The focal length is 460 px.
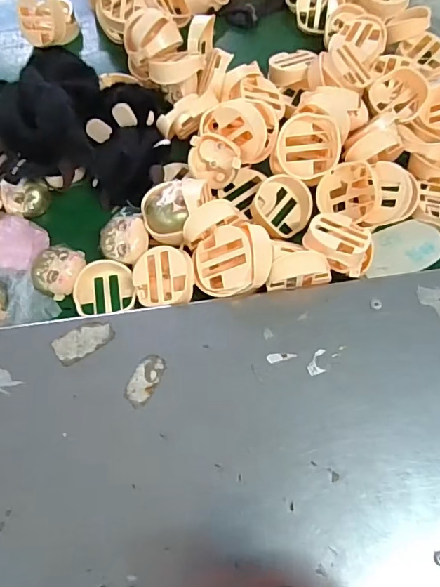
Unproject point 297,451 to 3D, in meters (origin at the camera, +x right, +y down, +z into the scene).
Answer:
(0.057, 0.118, 0.342)

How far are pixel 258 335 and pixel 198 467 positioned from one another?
114 millimetres

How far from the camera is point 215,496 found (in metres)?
0.327

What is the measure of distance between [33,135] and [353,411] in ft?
1.169

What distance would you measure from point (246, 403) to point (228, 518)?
83 mm

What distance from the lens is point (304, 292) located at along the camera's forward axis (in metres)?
0.400

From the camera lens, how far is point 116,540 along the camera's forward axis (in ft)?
1.026

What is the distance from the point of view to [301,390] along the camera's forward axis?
362mm

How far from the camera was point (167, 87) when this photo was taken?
1.609 ft

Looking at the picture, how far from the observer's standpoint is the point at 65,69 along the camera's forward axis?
1.509ft

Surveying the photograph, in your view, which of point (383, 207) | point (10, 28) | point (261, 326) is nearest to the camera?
point (261, 326)

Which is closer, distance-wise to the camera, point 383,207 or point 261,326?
point 261,326

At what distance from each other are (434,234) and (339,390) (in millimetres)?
188

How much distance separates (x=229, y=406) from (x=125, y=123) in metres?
0.295

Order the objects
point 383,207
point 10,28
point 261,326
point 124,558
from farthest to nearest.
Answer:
point 10,28 > point 383,207 > point 261,326 > point 124,558

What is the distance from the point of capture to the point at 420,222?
1.458ft

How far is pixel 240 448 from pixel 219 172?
0.251 m

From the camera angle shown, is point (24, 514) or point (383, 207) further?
point (383, 207)

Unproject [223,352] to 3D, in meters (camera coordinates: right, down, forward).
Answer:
(0.003, 0.048, 0.372)

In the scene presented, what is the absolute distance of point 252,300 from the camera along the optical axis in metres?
0.399

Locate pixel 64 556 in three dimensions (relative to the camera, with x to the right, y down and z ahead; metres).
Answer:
(-0.106, 0.180, 0.307)

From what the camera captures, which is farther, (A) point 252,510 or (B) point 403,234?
(B) point 403,234

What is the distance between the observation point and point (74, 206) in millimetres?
477
